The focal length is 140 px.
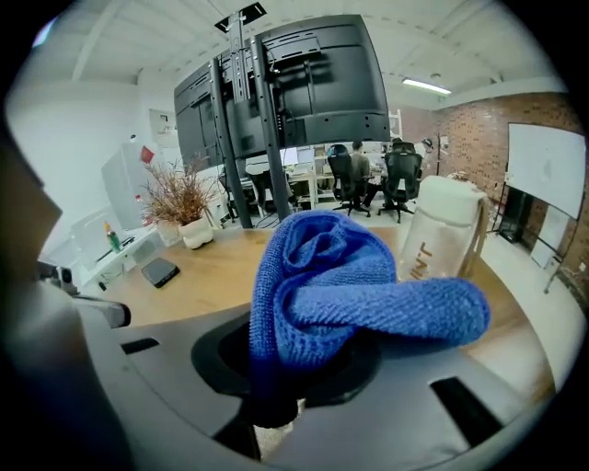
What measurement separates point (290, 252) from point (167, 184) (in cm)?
40.6

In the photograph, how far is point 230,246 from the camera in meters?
0.37

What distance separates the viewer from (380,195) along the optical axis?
8.150 ft

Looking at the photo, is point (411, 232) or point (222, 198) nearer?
point (411, 232)

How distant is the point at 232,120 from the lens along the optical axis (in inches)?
20.05

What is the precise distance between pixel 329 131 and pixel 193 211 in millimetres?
539

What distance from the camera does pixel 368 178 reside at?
1.86 m

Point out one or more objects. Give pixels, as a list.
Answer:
- cloth [340, 285]
- bottle [441, 230]

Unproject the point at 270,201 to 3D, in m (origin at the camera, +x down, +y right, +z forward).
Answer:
(-0.479, -0.315, 1.928)

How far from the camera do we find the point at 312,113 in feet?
1.44

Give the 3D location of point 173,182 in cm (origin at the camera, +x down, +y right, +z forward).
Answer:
(-13.6, -30.9, 28.5)

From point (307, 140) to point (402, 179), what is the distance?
187.3cm

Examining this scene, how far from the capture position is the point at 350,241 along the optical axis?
0.312 feet

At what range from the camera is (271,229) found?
42.4 cm

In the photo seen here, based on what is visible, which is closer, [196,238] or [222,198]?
[196,238]

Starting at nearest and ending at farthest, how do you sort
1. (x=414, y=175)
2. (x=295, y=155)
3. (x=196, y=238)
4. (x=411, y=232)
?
(x=411, y=232) < (x=196, y=238) < (x=414, y=175) < (x=295, y=155)

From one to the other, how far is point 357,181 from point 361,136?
5.596 feet

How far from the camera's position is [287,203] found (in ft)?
1.84
